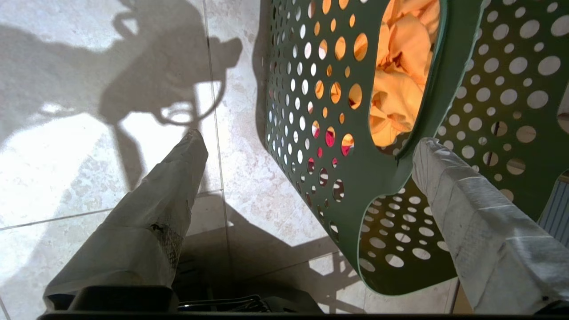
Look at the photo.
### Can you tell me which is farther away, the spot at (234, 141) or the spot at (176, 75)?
The spot at (234, 141)

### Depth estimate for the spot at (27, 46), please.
Approximately 37.0 centimeters

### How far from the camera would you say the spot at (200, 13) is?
Approximately 44.7 centimeters

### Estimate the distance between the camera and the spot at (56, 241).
Approximately 44.2 centimeters

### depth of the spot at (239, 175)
Approximately 55.3 centimeters

